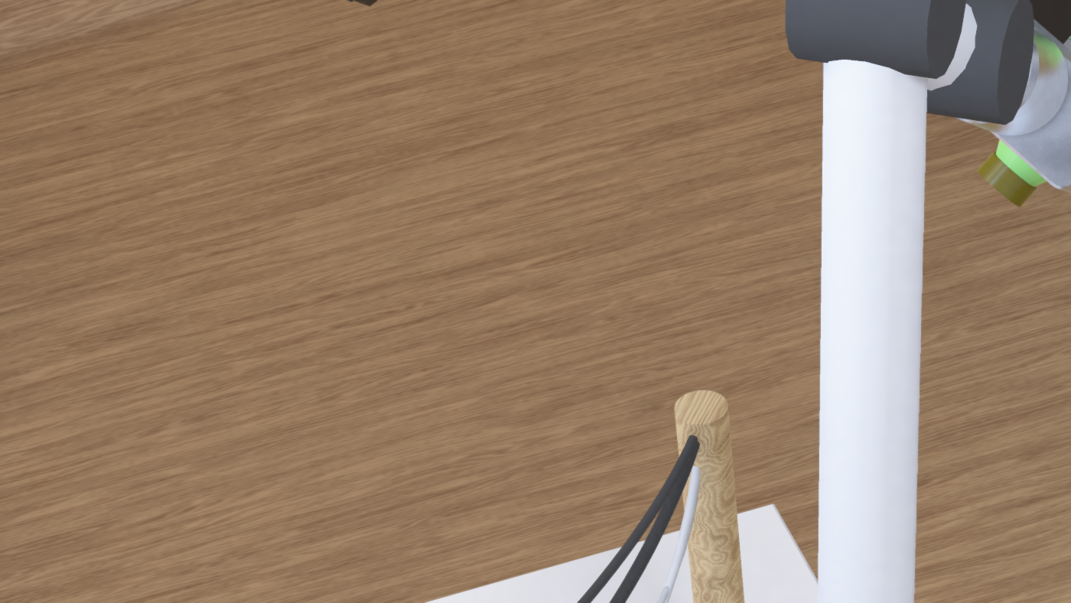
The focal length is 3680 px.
| the point at [460, 150] distance from lens | 4.01 m. |
| depth diff the point at [82, 416] - the point at [883, 77] | 2.14 m. |
| distance camera to the point at [699, 598] | 2.06 m. |
| dist the point at [842, 26] to the point at [460, 150] | 2.46 m. |
| direct distance the point at [312, 71]–the point at [883, 77] | 2.63 m. |
| the point at [842, 26] vs the point at [544, 404] closest | The point at [842, 26]. |
| the point at [699, 598]–the point at [544, 404] distance | 1.59 m. |
